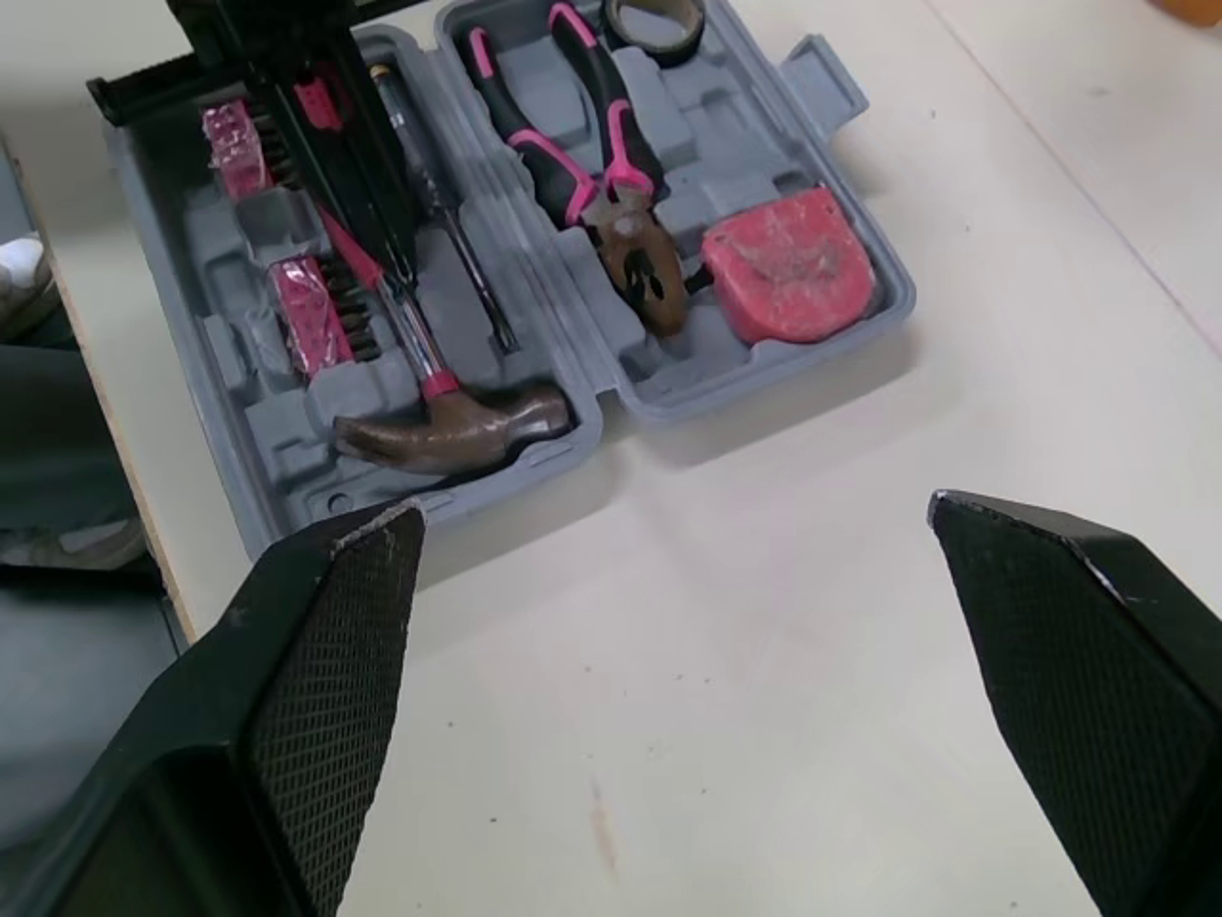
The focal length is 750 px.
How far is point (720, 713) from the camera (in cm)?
24.1
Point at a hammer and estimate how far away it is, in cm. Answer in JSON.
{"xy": [464, 438], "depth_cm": 24.6}
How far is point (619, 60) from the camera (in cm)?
30.2
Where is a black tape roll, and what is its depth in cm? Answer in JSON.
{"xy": [617, 39], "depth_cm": 31.1}
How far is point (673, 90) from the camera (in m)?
0.308
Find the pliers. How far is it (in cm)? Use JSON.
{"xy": [638, 253], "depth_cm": 27.5}
